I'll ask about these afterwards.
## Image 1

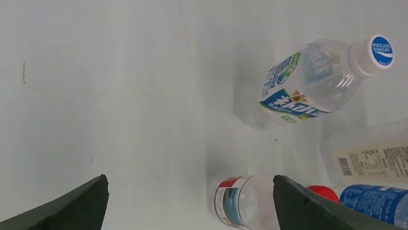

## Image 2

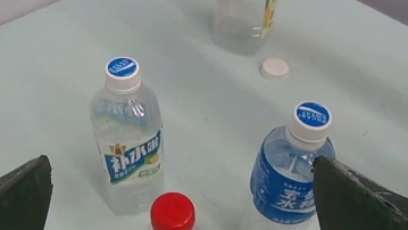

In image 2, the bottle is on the right.
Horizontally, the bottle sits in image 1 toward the right.
